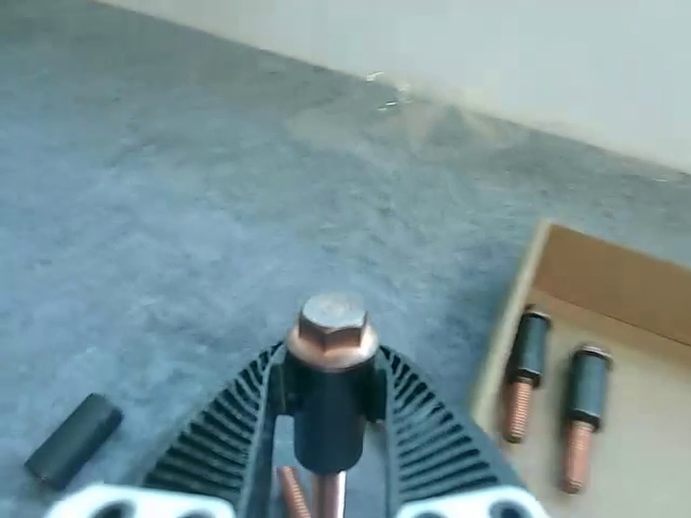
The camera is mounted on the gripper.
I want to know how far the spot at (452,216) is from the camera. The camera is 0.351 metres from the spot at (452,216).
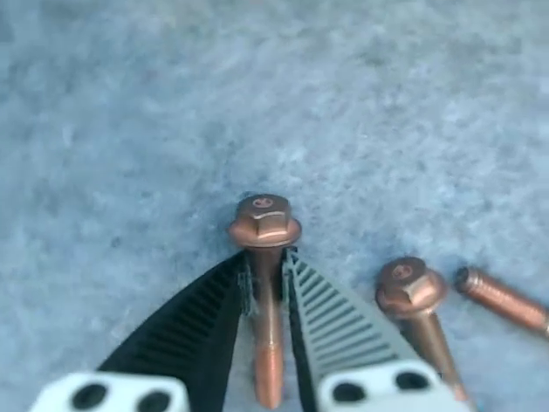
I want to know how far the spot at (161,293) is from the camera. The camera is 0.127 metres from the spot at (161,293).
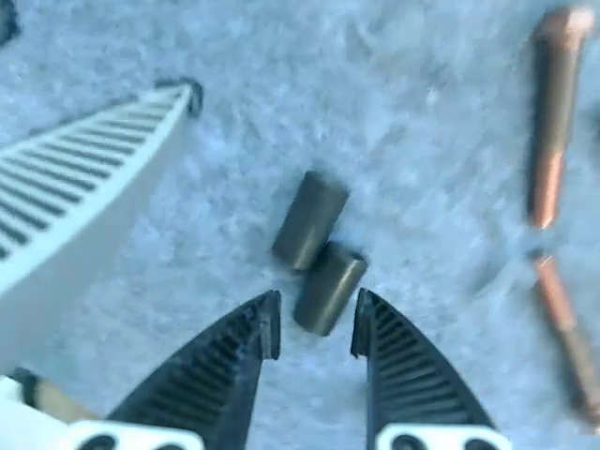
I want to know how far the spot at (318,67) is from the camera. The camera is 0.153 metres from the spot at (318,67).
